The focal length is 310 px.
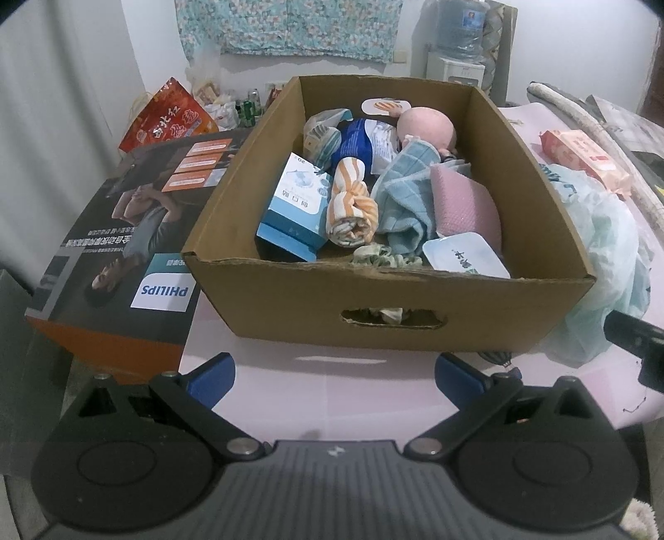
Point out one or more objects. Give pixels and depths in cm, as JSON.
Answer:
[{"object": "flat wipes pack", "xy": [465, 255], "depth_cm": 25.5}, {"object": "cardboard box", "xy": [390, 303], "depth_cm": 20.4}, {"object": "stiff blue carton", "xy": [294, 207], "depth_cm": 31.8}, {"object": "rumpled blue towel", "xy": [405, 207], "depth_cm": 32.7}, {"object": "knotted orange-striped cloth", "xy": [352, 203], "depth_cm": 32.2}]

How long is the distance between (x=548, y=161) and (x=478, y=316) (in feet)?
1.57

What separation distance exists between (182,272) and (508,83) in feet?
6.81

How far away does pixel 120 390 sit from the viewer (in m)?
0.07

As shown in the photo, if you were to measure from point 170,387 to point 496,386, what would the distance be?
0.10 meters

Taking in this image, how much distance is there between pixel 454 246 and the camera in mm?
264

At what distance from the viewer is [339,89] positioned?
413 mm

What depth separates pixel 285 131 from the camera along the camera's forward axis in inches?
14.39

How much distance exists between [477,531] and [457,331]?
0.680 ft

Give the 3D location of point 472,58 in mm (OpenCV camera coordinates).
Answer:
(734, -1224, 1231)

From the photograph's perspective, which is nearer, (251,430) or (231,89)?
(251,430)

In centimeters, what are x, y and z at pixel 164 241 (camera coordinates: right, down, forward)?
(-27.8, -6.8, 44.0)

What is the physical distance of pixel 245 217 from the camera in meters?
0.28

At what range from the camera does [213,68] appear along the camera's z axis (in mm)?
1381

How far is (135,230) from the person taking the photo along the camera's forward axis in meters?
0.46

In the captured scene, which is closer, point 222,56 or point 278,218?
point 278,218

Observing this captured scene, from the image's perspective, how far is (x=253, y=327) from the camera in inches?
10.13

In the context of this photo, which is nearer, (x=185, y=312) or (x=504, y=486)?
(x=504, y=486)
